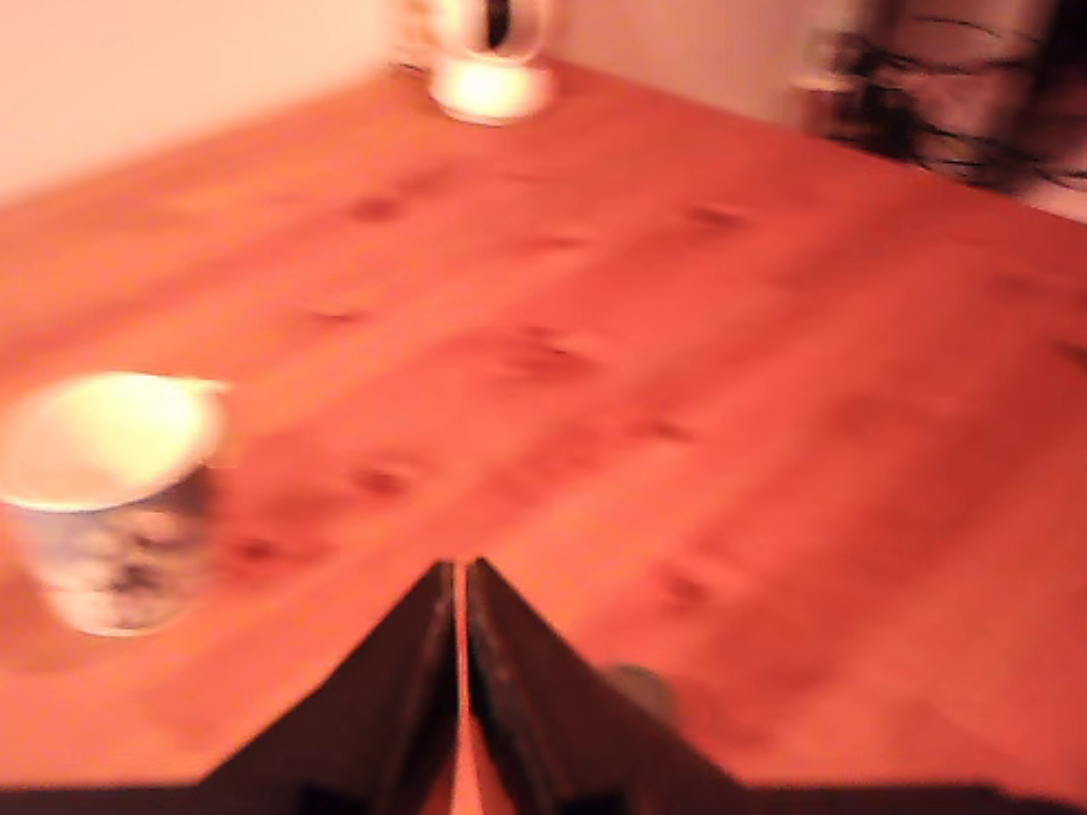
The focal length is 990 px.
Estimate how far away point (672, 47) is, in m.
1.109
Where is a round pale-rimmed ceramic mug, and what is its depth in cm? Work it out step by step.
Location: (93, 462)
Endpoints: (83, 631), (105, 373)
Apparent size = √((105 − 83)² + (631 − 373)²) = 259 px
Physical size ≈ 10.8 cm
Depth = focal length × physical size / apparent size = 990 × 10.8 / 259 = 41.3 cm
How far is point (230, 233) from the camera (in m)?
0.686
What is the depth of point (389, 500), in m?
0.473
